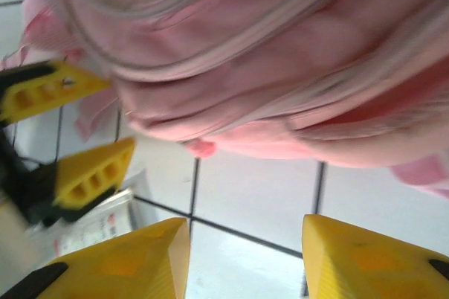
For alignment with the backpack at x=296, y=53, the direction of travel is right.
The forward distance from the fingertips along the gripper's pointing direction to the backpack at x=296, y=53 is 7 centimetres.
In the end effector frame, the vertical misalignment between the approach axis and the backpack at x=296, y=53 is 4 centimetres up.
